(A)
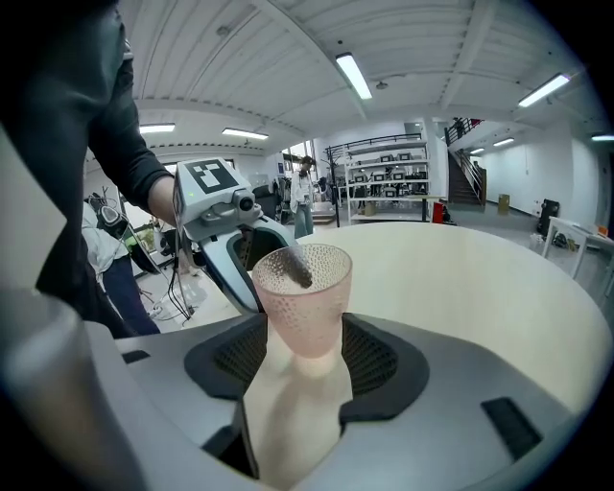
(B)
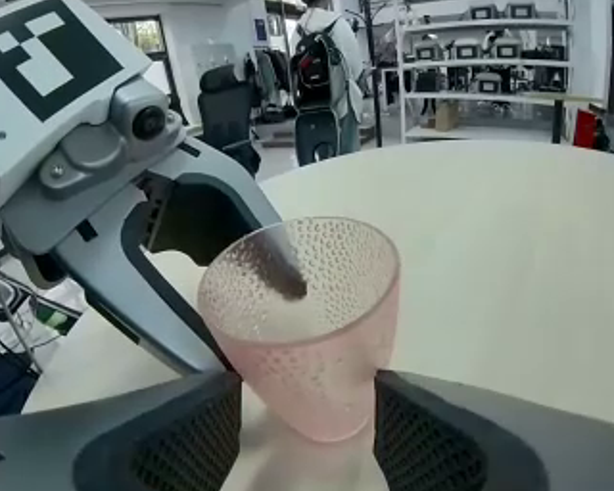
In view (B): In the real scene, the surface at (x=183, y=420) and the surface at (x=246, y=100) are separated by 2.32 m, point to point.
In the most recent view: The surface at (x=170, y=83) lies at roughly 4.69 m from the camera.
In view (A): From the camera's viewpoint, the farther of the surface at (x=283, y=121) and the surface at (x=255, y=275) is the surface at (x=283, y=121).
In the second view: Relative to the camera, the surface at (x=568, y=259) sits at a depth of 0.25 m.
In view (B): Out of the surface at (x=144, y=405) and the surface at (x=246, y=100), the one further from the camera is the surface at (x=246, y=100).
